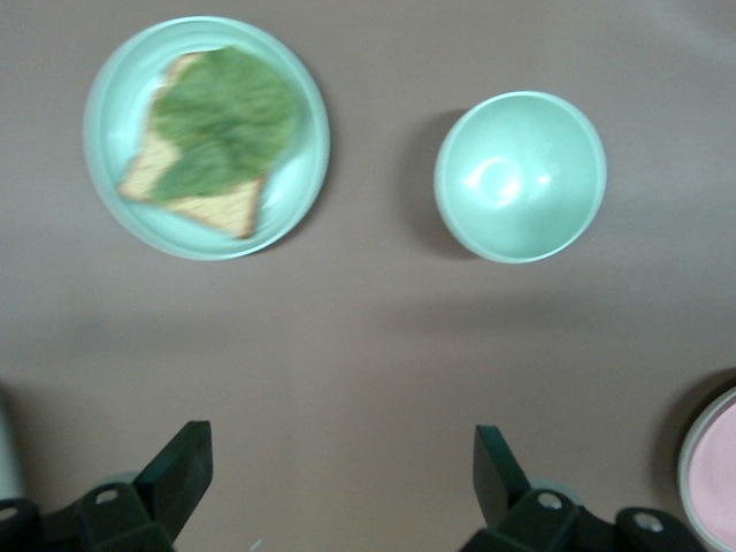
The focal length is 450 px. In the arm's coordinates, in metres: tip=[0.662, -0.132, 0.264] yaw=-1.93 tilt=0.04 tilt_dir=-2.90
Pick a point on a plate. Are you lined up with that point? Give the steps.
Plate: at (129, 79)
Where the gripper would land: (355, 314)
Error right in the picture ≈ -0.188 m
Error up in the picture ≈ 0.209 m
Picture right, in the arm's axes = (cos(yaw), sin(yaw)) = (cos(-1.93), sin(-1.93)) = (-0.352, -0.936)
Picture up, in the arm's axes = (-sin(yaw), cos(yaw)) = (0.936, -0.352)
Move = error right × picture right + error up × picture up = -0.188 × (-0.352, -0.936) + 0.209 × (0.936, -0.352) = (0.262, 0.102) m
New position = tip + move = (0.662, -0.132) + (0.262, 0.102) = (0.924, -0.030) m
Length of the move = √(0.262² + 0.102²) = 0.281 m
Lined up (within 0.02 m)? 0.281 ≥ 0.02, so no
